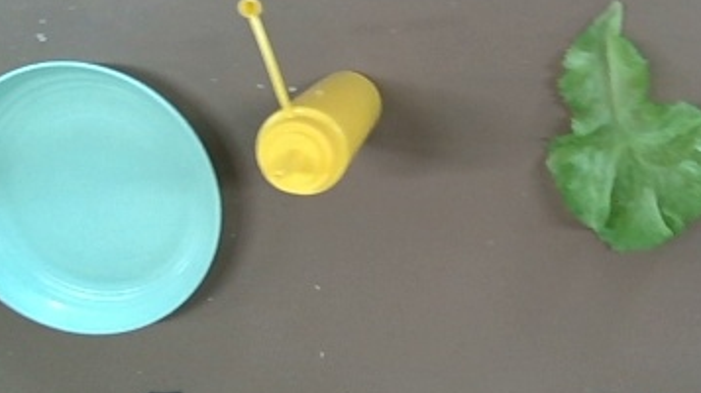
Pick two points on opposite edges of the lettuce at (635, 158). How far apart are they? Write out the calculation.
Actual size ≈ 14.9 cm
Endpoints: (560, 62), (688, 227)
Size in the image = √((688 − 560)² + (227 − 62)²) = 209 px
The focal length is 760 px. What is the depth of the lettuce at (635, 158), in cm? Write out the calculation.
Distance from the camera = focal length × actual size / size in the image = 760 × 14.9 / 209 = 54.2 cm
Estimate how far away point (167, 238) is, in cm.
55.1
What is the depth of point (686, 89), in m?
0.53
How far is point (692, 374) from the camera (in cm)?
57.1
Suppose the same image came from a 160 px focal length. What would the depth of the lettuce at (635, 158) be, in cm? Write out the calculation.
Distance from the camera = focal length × actual size / size in the image = 160 × 14.9 / 209 = 11.4 cm
